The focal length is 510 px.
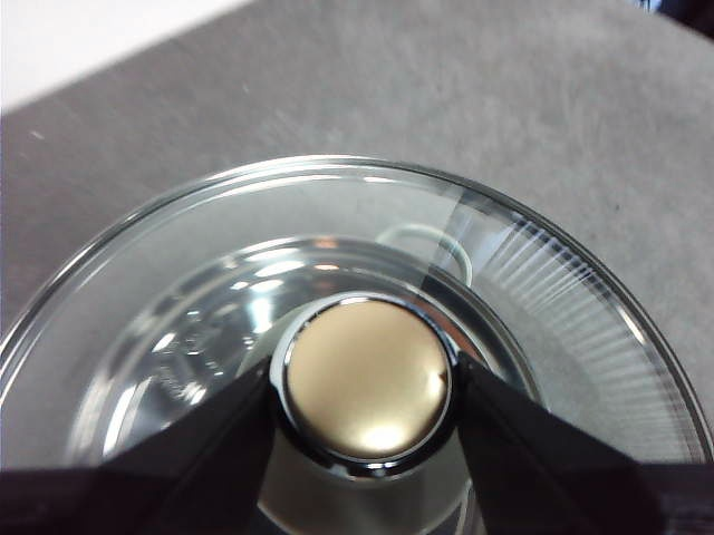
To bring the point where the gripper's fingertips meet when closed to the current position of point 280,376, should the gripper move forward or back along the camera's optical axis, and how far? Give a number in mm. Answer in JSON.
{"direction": "back", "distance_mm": 22}

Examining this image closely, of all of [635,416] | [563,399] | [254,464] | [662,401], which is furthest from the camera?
[563,399]

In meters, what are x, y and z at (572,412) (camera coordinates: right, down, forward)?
(0.165, 0.116, 0.405)

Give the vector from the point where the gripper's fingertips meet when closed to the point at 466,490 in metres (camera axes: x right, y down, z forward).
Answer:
(0.027, 0.033, 0.005)

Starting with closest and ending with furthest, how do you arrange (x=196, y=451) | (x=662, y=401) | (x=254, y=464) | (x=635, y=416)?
(x=196, y=451) < (x=254, y=464) < (x=662, y=401) < (x=635, y=416)

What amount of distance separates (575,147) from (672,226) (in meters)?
0.133

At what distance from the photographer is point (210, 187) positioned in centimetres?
21.0

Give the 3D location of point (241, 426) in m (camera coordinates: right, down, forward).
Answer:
(-0.023, 0.030, 0.096)

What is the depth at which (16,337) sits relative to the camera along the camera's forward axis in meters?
0.179

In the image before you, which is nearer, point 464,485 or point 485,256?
point 464,485

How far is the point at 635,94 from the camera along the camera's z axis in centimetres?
63.2

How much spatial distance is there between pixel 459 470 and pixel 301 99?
0.529 metres

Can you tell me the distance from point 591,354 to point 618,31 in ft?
2.113

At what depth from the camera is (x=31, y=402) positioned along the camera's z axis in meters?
0.223

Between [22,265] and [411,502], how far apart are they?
1.495 feet

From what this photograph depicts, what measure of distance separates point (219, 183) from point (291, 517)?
0.138 metres

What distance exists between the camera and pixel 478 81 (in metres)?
0.624

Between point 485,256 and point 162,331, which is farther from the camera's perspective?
point 485,256

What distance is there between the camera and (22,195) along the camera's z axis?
48.6 cm

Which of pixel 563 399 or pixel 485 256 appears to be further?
pixel 563 399

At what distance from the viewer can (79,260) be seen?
191mm

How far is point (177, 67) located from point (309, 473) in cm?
59.6

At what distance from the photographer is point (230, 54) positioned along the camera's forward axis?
0.617 meters

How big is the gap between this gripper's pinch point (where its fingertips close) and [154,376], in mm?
107

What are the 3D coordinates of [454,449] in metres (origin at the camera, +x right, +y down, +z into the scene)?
(0.021, 0.043, 0.121)

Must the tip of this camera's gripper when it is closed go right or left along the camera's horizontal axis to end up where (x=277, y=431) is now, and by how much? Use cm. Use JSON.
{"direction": "left", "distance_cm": 2.0}

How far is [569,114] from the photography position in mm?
605
